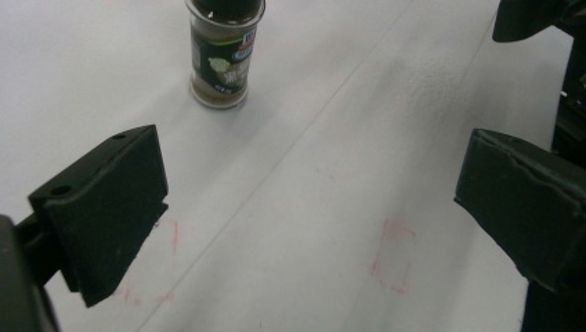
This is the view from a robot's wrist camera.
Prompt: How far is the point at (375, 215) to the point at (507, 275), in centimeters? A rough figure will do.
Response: Estimated: 11 centimetres.

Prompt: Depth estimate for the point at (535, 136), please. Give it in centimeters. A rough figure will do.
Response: Maybe 30 centimetres.

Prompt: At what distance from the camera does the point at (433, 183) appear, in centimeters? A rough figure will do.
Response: About 24 centimetres from the camera.

